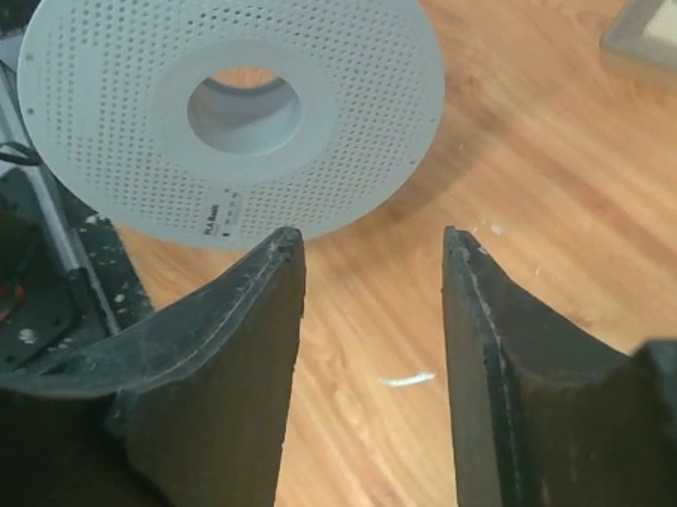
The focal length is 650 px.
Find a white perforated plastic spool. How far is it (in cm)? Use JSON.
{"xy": [205, 160], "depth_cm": 32.5}
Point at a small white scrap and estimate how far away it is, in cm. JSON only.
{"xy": [423, 377], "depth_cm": 36.6}
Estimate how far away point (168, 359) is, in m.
0.08
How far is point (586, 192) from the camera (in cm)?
39.6
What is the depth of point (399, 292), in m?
0.40
